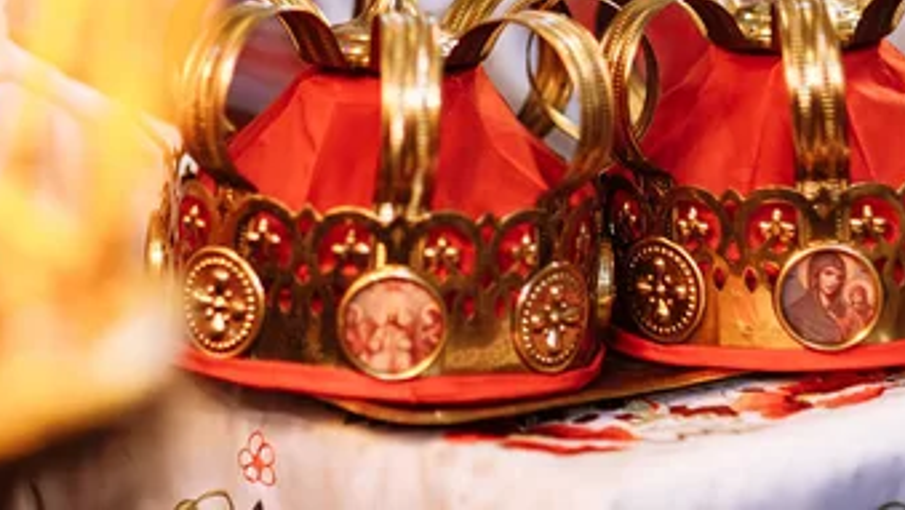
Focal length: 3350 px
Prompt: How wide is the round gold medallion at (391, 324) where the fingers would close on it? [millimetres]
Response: 46 mm

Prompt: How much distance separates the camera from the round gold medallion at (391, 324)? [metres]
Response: 1.419 m

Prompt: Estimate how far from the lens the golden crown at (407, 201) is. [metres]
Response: 1.416 m

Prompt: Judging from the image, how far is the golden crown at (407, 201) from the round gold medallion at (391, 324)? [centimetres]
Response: 5.3 cm

